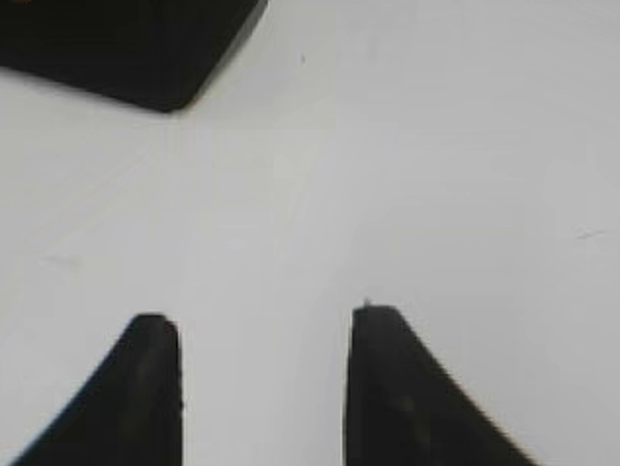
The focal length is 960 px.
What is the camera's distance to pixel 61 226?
38.8 cm

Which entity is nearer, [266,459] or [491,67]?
[266,459]

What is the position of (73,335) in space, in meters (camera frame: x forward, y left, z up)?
(0.364, 0.090, -0.039)

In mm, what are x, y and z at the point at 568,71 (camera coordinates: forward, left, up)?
(439, -117, 74)

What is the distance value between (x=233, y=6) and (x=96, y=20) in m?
0.065

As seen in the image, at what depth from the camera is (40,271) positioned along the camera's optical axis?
377 millimetres

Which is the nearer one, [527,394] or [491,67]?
[527,394]

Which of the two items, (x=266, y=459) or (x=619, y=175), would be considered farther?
(x=619, y=175)

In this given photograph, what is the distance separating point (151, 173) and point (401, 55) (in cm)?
12.9

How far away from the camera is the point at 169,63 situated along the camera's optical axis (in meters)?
0.400

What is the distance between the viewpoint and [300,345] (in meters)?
0.366

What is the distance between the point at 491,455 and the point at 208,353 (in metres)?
0.281

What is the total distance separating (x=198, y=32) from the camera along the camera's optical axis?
40.3cm

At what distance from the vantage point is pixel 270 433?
0.348 metres

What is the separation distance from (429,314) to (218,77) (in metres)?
0.145

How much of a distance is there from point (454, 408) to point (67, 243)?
0.309 meters

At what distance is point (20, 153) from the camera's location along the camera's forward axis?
405 mm

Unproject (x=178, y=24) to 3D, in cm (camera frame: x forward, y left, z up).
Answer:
(39.0, 5.4, 8.6)

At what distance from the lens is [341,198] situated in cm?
40.0

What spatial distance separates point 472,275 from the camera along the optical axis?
38.4 centimetres

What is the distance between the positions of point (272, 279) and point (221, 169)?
57 mm
